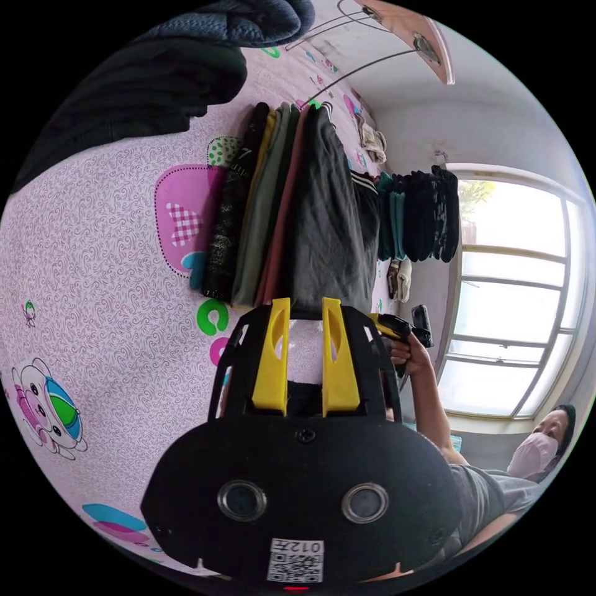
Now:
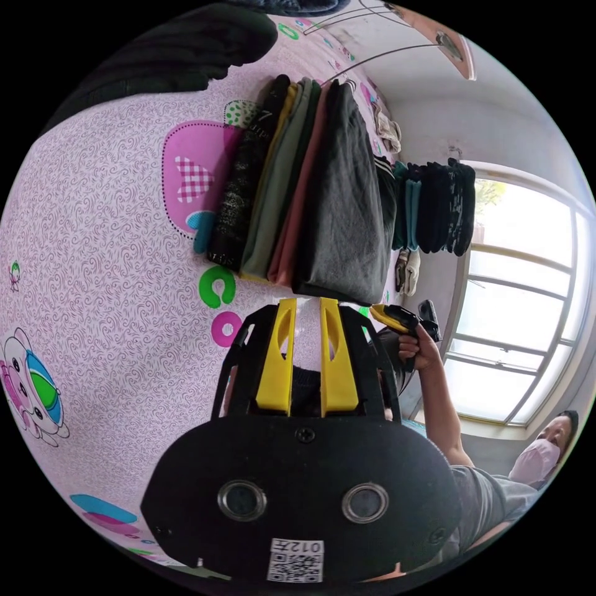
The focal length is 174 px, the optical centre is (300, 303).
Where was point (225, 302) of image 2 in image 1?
[220, 330]
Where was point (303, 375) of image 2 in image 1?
[297, 387]
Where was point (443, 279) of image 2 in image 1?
[436, 282]
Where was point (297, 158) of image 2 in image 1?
[276, 193]
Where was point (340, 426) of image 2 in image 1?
on the gripper
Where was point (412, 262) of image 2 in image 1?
[403, 270]
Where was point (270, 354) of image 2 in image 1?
moved
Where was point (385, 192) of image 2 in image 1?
[367, 210]
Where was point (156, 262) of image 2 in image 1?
[159, 300]
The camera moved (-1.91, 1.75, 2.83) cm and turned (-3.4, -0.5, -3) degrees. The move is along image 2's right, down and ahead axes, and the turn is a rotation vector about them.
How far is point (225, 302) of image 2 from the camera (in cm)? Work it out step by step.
Same point in image 1: (220, 330)
Lens distortion: too large to triangulate
Estimated depth ~ 18.6 cm
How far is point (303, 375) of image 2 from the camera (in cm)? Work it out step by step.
Same point in image 1: (297, 387)
Lens distortion: too large to triangulate
Estimated depth ~ 32.7 cm
